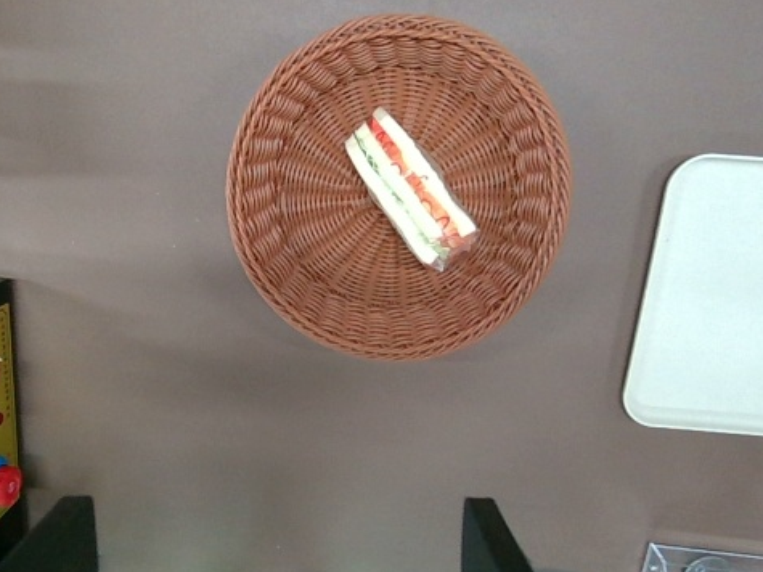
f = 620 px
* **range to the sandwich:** 491 mm
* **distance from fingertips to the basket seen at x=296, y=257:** 444 mm
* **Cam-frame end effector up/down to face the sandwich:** Up
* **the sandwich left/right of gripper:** Right
